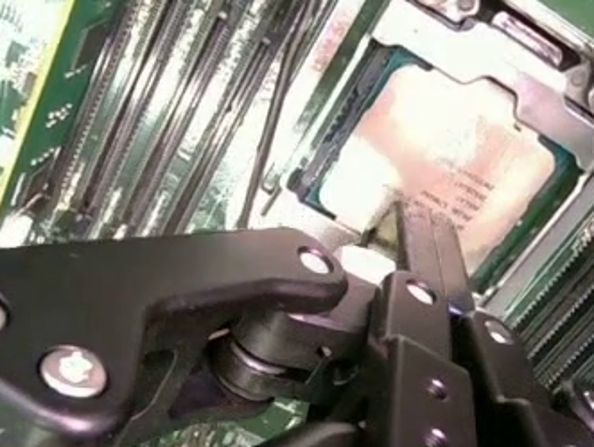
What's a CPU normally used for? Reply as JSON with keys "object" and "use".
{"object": "CPU", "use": "executing program instructions and processing data in a computer"}
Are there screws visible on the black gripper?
Yes, several silver screw heads are visible on it.
Relative to the spot at 542,437, how far back does the spot at 27,227 sit? In millimetres, please.
The gap is 76mm.
Work out how far the cpu at 454,160 is from the camera's viewpoint. In millimetres, please.
I'd estimate 160mm.
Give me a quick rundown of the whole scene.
A black robotic gripper is reaching over a green computer motherboard. Its fingertips are at a shiny processor sitting in a metal-framed socket. Rows of long, narrow slots run along both sides of the socket.
